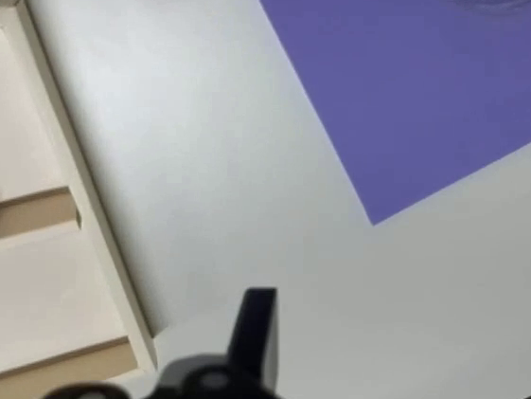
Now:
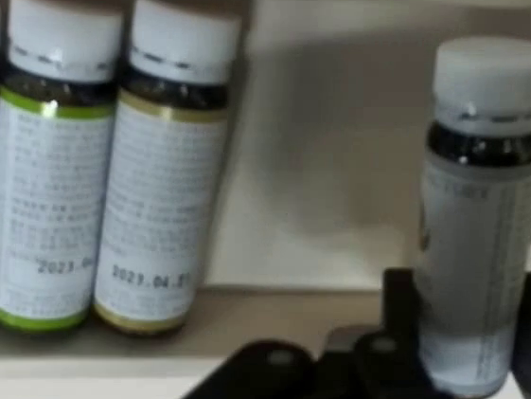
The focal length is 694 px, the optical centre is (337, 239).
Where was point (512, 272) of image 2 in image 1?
moved
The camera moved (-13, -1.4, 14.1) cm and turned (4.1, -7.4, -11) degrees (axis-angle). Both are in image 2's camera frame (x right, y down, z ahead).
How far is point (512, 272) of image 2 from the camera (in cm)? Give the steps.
In image 1: it moved, so can't triangulate
Depth ≈ 14.5 cm
